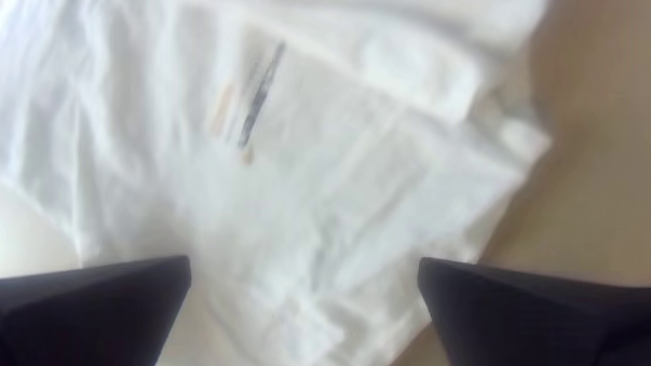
Could you tell me how far apart the surface at x=326, y=363 and the surface at x=162, y=163 really are? Answer in a sentence. -> A straight line from the surface at x=326, y=363 to the surface at x=162, y=163 would be 17.7 centimetres long.
From the camera, how far is the surface at x=38, y=198? Answer in a sentence. -> In this image, the depth of the surface at x=38, y=198 is roughly 25.6 centimetres.
camera to the surface at x=326, y=363 distance pls
Answer in a sentence. -> The range from the camera to the surface at x=326, y=363 is 22.6 centimetres.
